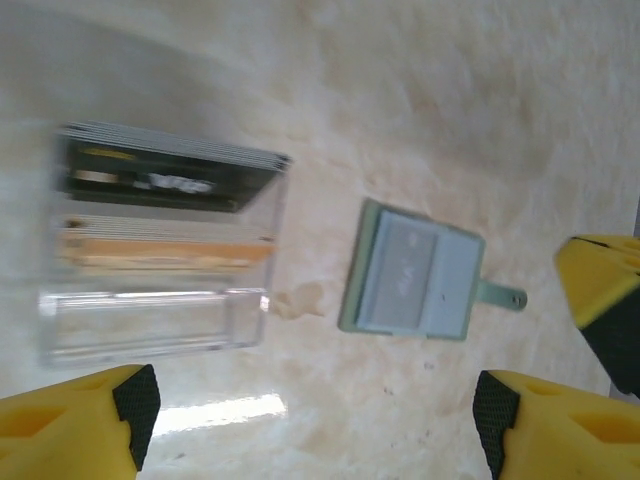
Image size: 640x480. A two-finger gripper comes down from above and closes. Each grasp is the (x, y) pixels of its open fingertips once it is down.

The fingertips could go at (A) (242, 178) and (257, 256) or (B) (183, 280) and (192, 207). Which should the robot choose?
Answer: B

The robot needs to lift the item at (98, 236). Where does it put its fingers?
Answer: [[164, 288], [171, 196]]

